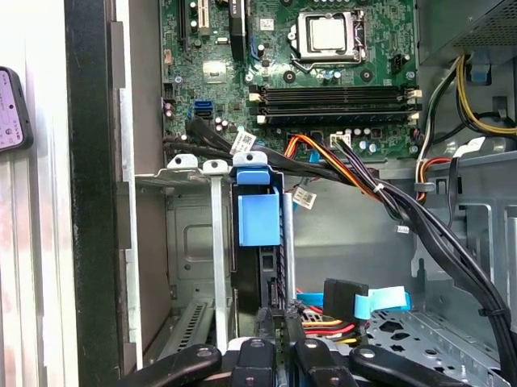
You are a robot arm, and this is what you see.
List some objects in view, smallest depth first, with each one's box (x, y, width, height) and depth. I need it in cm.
- black connector with blue tab: [322, 279, 89, 46], 11.2 cm
- black cable bundle: [164, 119, 353, 267], 21.3 cm
- black RAM slot: [256, 105, 166, 22], 28.0 cm
- yellow cable: [456, 56, 61, 78], 29.2 cm
- black RAM slot: [177, 0, 10, 51], 29.7 cm
- black RAM slot: [250, 86, 163, 20], 30.1 cm
- green motherboard: [162, 0, 256, 161], 30.2 cm

